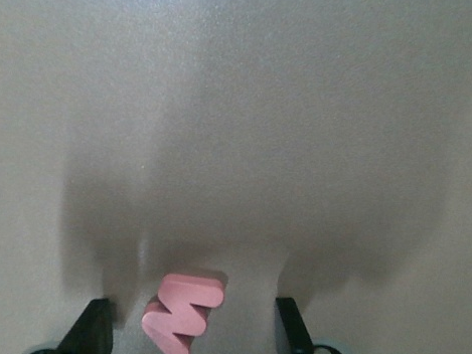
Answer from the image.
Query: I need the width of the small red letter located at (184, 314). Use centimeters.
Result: 2.3 centimeters
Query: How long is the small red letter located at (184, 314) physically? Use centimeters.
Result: 3.5 centimeters
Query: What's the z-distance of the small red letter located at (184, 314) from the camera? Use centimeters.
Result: 15.2 centimeters
